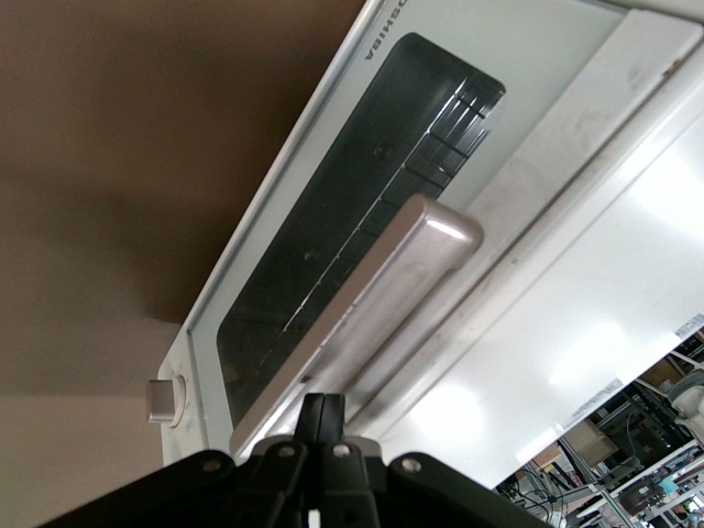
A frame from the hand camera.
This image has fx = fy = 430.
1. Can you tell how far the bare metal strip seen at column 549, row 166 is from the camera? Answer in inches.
around 5.0 in
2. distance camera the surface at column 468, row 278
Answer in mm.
around 139 mm
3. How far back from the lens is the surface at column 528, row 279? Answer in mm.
around 135 mm
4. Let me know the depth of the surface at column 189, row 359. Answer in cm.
around 30.5 cm
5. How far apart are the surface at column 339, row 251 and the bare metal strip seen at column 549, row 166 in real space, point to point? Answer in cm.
around 10.9 cm
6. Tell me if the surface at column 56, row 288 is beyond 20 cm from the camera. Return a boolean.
true
